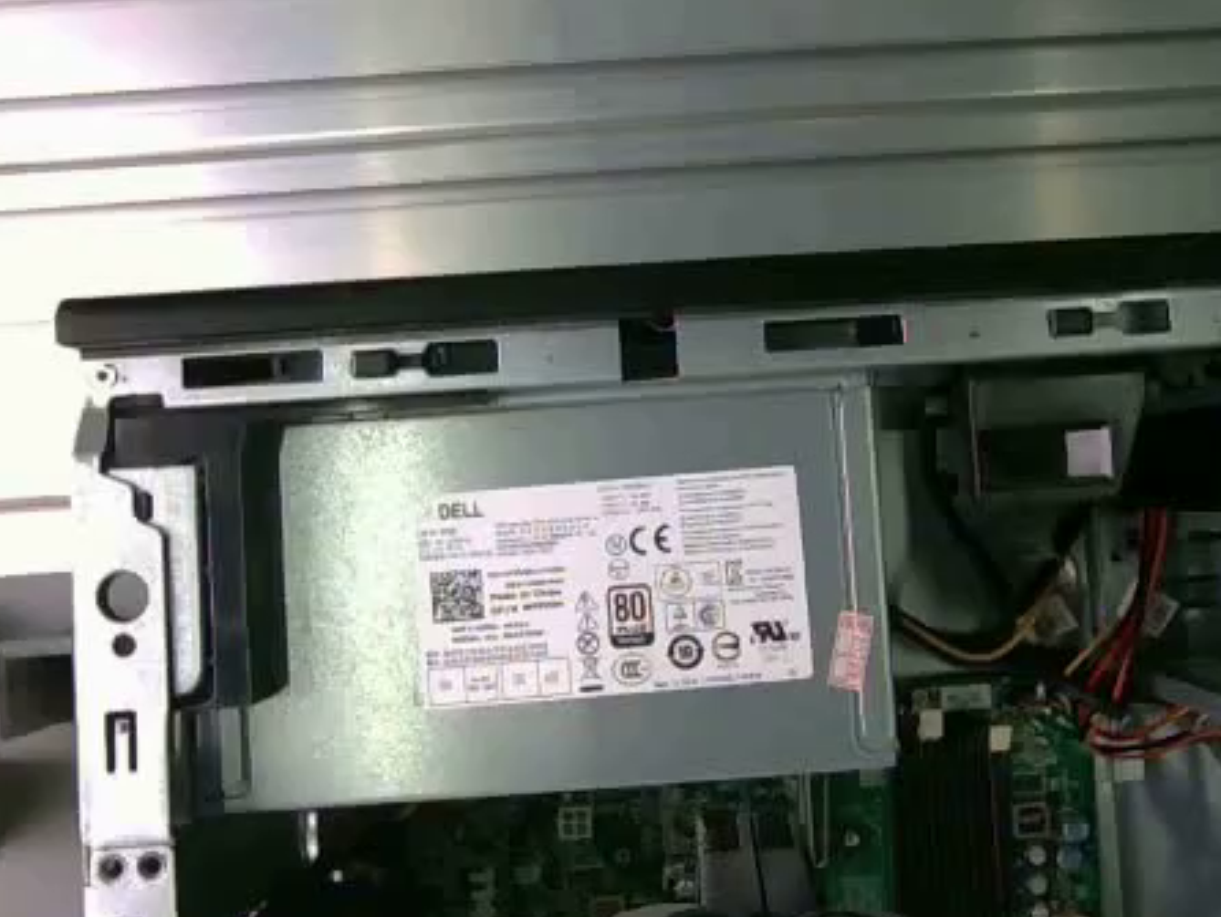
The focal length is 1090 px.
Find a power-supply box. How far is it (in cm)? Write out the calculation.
Pixel: (579, 598)
Opposite edges: (286, 611), (879, 571)
Size in pixels = √((879 − 286)² + (611 − 571)²) = 594 px
Real size ≈ 11.8 cm
Distance = focal length × real size / size in pixels = 1090 × 11.8 / 594 = 21.7 cm
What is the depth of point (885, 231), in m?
0.38
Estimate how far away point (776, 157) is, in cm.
38.3
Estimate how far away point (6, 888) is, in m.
0.36
